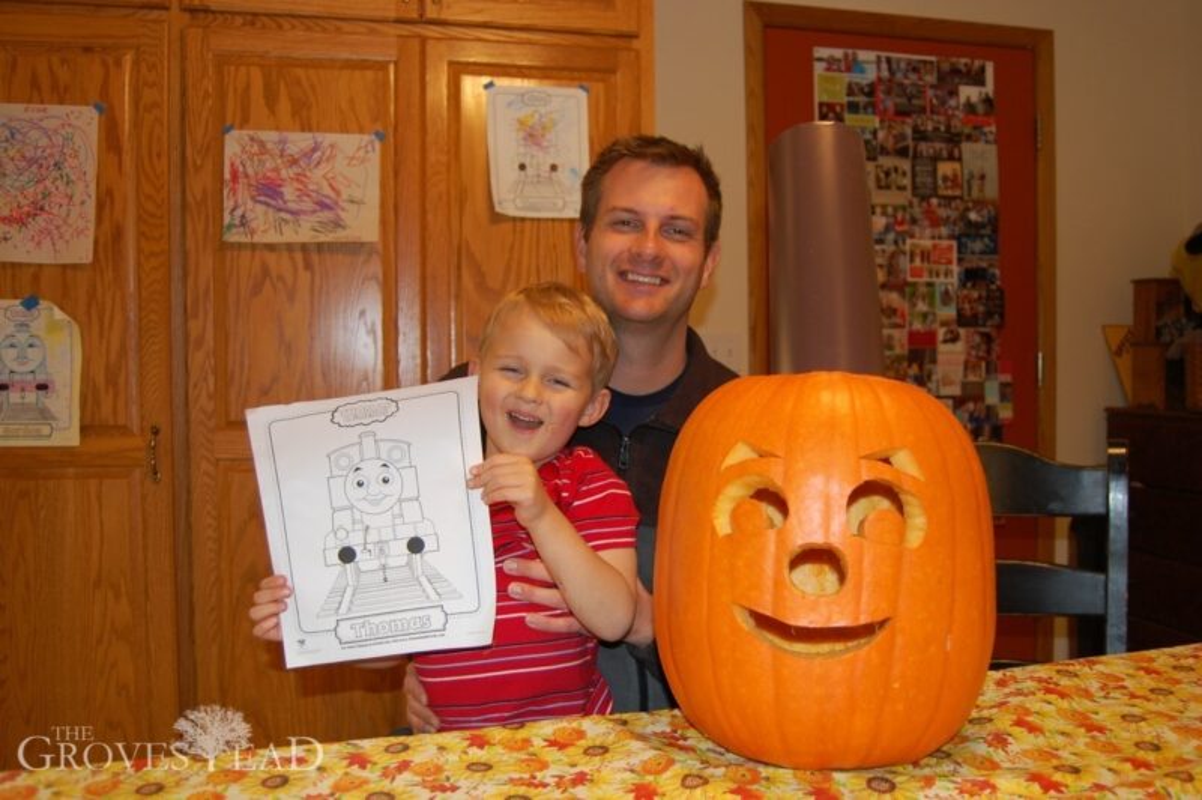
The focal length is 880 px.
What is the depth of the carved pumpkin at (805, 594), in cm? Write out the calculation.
Opposite edges: (825, 372), (825, 769)
Actual span ≈ 29.9 cm
Span in pixels = 769 - 372 = 397 px
Depth = focal length × actual span / span in pixels = 880 × 29.9 / 397 = 66.3 cm
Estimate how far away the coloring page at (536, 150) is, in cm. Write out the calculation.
Opposite edges: (536, 84), (536, 219)
Actual span ≈ 31.0 cm
Span in pixels = 219 - 84 = 135 px
Depth = focal length × actual span / span in pixels = 880 × 31.0 / 135 = 202.1 cm
